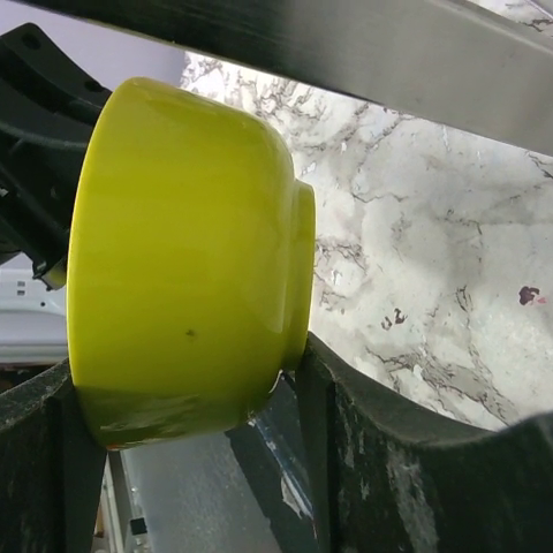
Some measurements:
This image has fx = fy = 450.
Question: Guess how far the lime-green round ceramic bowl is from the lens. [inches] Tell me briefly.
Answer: 3.8in, roughly.

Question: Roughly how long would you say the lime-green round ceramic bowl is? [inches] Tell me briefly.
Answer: close to 3.4in

